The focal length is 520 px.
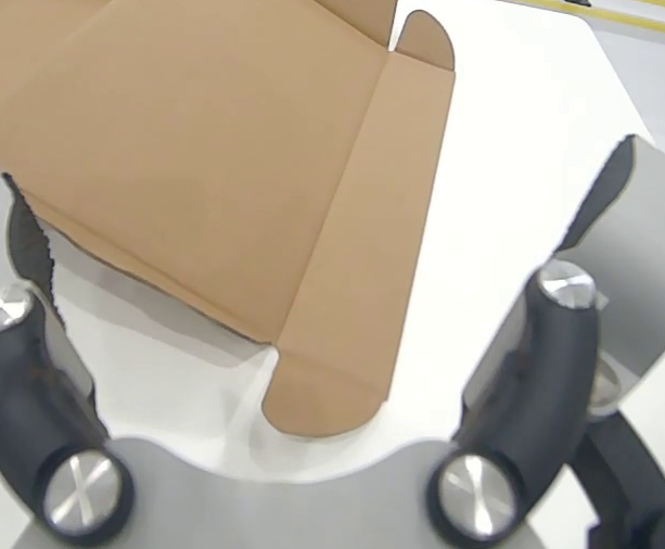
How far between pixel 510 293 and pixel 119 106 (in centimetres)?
27.5

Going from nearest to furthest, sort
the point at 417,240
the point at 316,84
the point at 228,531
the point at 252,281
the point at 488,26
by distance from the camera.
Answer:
the point at 228,531 < the point at 252,281 < the point at 417,240 < the point at 316,84 < the point at 488,26

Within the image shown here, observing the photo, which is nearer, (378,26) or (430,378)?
(430,378)

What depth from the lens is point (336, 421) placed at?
0.279 m

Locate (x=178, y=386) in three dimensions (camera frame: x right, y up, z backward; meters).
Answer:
(-0.079, -0.057, -0.280)

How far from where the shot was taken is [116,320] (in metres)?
0.287

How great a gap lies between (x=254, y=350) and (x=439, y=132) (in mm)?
231

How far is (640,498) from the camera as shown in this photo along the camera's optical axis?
0.083 metres

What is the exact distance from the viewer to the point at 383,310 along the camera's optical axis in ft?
1.066

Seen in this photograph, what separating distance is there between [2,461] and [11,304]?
0.078ft

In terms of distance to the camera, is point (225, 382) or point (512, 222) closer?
point (225, 382)

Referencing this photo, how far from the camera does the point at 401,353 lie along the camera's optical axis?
0.319 meters

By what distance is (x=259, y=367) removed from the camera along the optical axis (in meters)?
0.294

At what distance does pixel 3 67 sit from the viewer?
0.351 m

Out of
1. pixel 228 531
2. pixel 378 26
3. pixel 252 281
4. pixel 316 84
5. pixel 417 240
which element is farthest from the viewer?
pixel 378 26

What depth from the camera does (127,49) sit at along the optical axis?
1.023 feet

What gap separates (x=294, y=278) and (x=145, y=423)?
111 mm

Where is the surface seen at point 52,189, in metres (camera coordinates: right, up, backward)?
(-0.146, 0.042, -0.259)

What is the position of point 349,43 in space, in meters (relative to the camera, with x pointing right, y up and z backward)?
(0.018, 0.200, -0.431)

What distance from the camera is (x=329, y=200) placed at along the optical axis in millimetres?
355

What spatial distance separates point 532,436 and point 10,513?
23.7cm

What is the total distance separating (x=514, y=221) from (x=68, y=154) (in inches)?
11.95

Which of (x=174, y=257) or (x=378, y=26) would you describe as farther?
(x=378, y=26)
